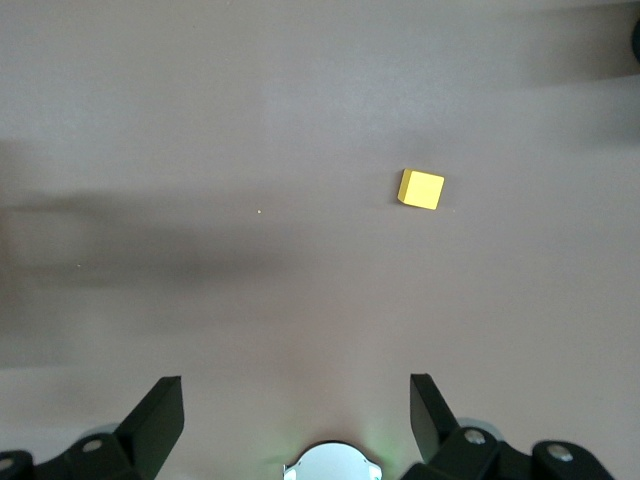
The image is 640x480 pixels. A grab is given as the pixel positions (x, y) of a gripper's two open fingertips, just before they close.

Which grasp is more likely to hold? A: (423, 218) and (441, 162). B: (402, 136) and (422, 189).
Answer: A

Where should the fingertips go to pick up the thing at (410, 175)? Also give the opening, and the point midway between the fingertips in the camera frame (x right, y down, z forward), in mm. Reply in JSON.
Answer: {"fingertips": [[403, 163], [424, 214]], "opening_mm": 87, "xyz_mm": [141, -80, 598]}

